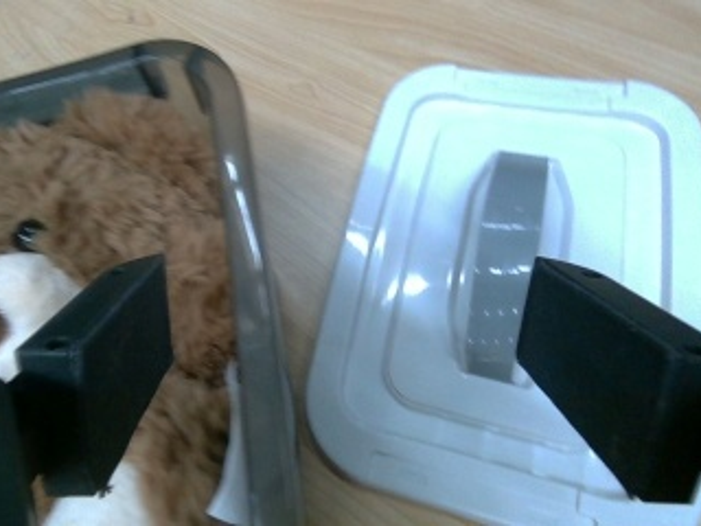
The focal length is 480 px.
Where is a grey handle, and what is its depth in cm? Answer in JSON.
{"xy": [507, 253], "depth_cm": 20.5}
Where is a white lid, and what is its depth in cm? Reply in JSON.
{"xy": [601, 141], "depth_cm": 26.4}
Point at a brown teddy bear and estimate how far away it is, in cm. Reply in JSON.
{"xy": [86, 207], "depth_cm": 16.7}
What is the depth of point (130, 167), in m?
0.178
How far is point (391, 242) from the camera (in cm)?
26.3
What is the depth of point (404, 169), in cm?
27.9
